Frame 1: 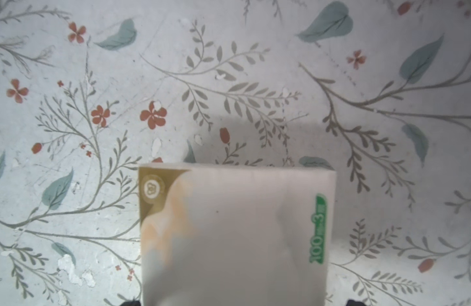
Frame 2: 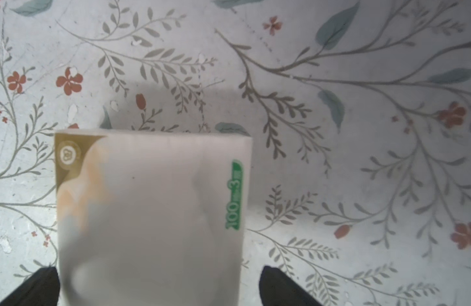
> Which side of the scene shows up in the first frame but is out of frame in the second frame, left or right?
left
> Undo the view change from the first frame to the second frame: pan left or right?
left
